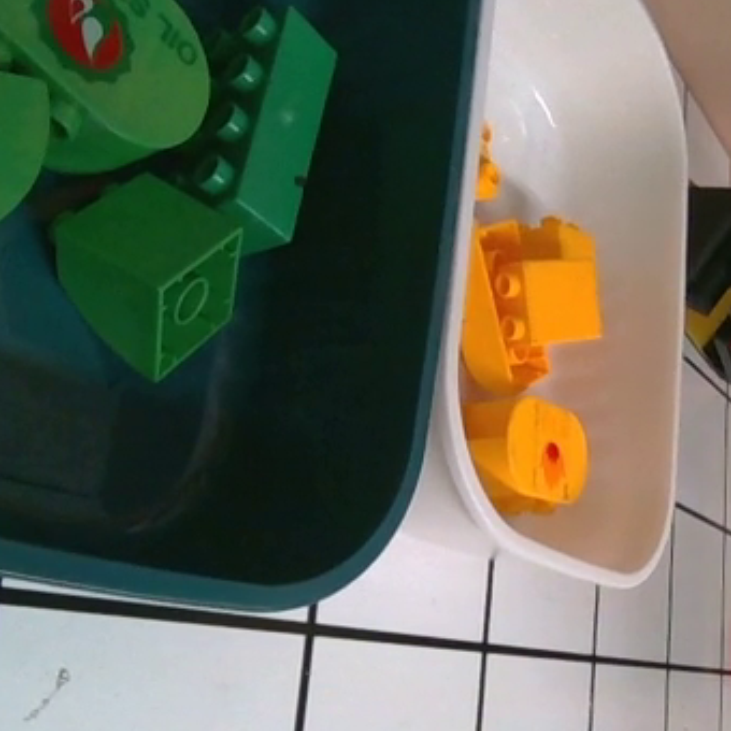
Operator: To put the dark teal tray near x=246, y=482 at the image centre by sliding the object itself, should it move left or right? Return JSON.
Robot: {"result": "right"}
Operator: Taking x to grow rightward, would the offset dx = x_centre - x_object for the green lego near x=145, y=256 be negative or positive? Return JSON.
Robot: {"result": "positive"}
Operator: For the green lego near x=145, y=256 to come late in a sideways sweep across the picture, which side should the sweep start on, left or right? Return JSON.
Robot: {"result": "right"}
